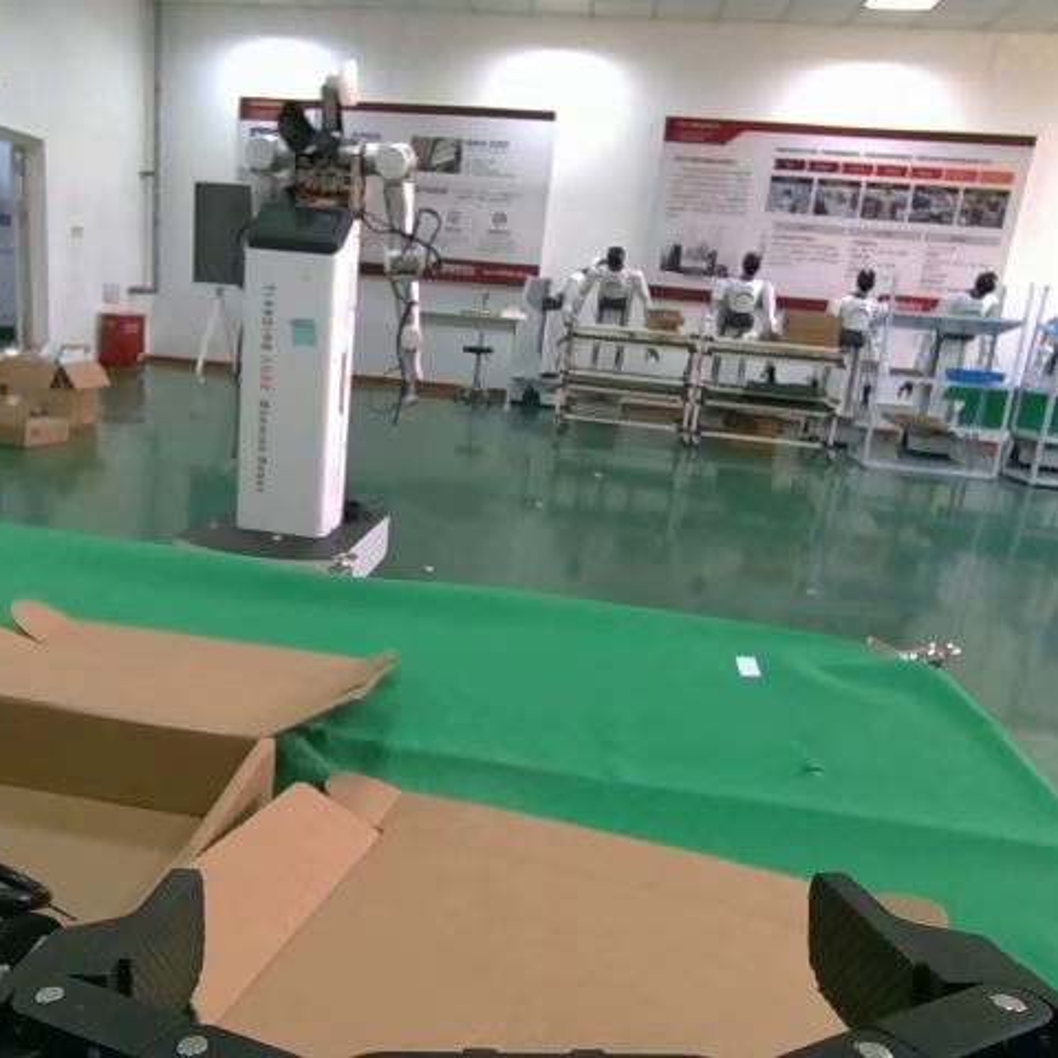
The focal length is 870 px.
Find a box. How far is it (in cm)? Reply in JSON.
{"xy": [805, 329], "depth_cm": 579.8}
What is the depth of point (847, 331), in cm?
565.5
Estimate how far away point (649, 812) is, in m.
0.493
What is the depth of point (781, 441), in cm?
600.8
